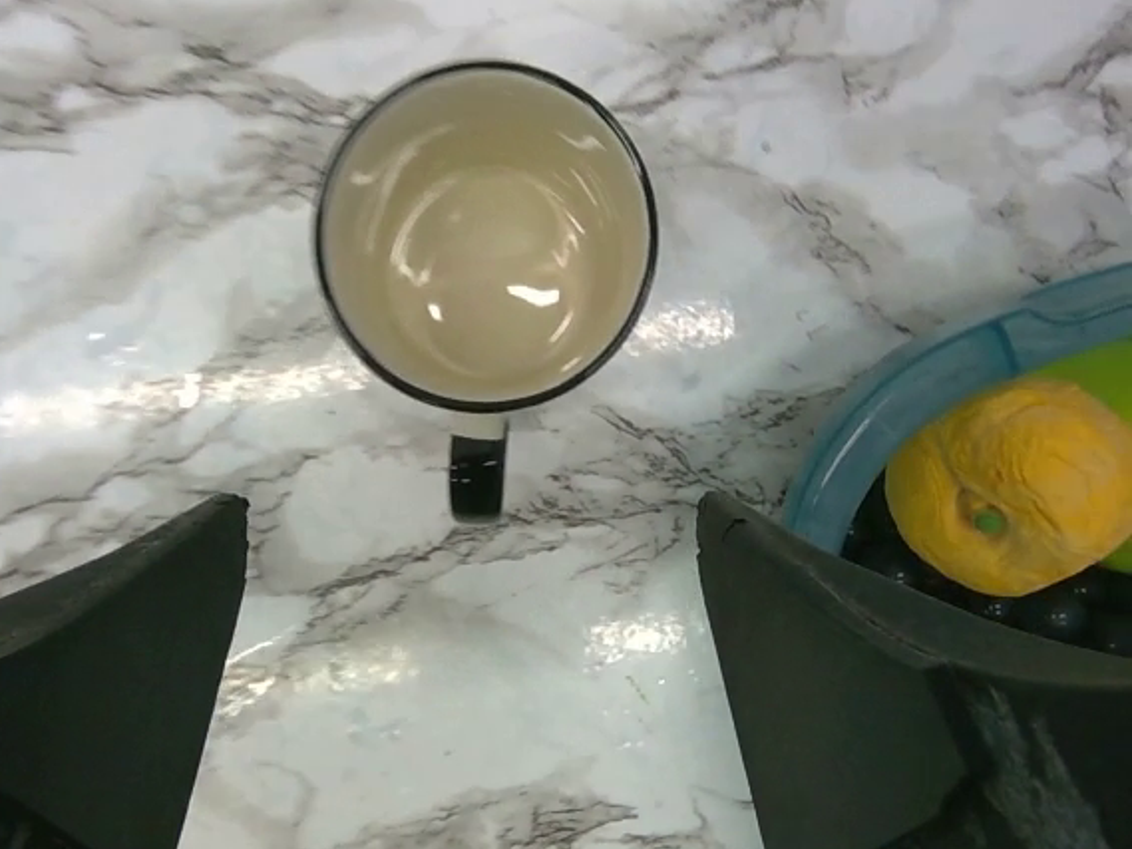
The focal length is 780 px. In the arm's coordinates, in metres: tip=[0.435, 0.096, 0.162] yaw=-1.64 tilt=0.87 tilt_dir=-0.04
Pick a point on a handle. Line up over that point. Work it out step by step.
Handle: pixel (480, 440)
Going straight down, the gripper lands at: (485, 482)
Offset right in the picture ~ -0.002 m
Offset up in the picture ~ 0.012 m
Picture right, in the arm's axes = (cos(yaw), sin(yaw)) = (cos(-1.64), sin(-1.64)) = (-0.069, -0.998)
Picture up, in the arm's axes = (-sin(yaw), cos(yaw)) = (0.998, -0.069)
Move = offset right * picture right + offset up * picture up = -0.002 * (-0.069, -0.998) + 0.012 * (0.998, -0.069) = (0.012, 0.001) m
New position = tip + move = (0.435, 0.096) + (0.012, 0.001) = (0.447, 0.097) m
Distance to move = sqrt(0.012**2 + 0.001**2) = 0.012 m
Already lined up (within 0.02 m)? 0.012 < 0.02, so yes
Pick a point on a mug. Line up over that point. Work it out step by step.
Mug: pixel (488, 237)
Going straight down, the gripper lands at: (485, 482)
Offset right in the picture ~ -0.002 m
Offset up in the picture ~ 0.082 m
Picture right, in the arm's axes = (cos(yaw), sin(yaw)) = (cos(-1.64), sin(-1.64)) = (-0.069, -0.998)
Picture up, in the arm's axes = (-sin(yaw), cos(yaw)) = (0.998, -0.069)
Move = offset right * picture right + offset up * picture up = -0.002 * (-0.069, -0.998) + 0.082 * (0.998, -0.069) = (0.082, -0.004) m
New position = tip + move = (0.435, 0.096) + (0.082, -0.004) = (0.517, 0.092) m
Distance to move = sqrt(0.082**2 + (-0.004)**2) = 0.082 m
Already lined up (within 0.02 m)? 0.082 >= 0.02, so no
